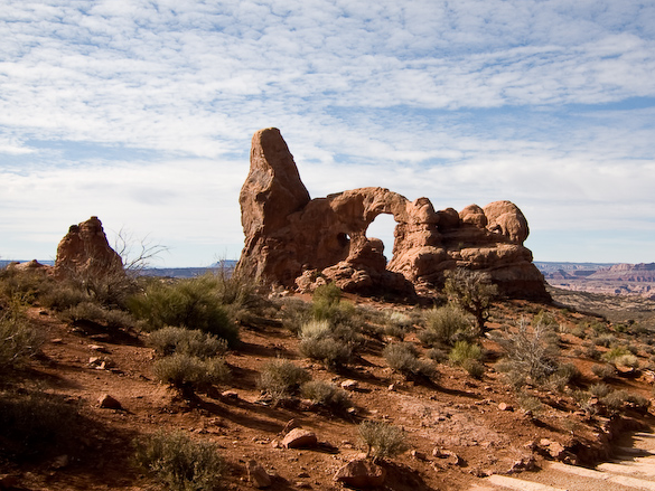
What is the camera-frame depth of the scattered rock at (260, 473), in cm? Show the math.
Opposite edges: (249, 459), (268, 487)
Real span parallel to the image plane ≈ 35.3 cm
Span in the image = √((268 − 249)² + (487 − 459)²) = 34 px
Focal length ≈ 570 px
Depth = focal length × real span / span in the image = 570 × 35.3 / 34 = 591.8 cm
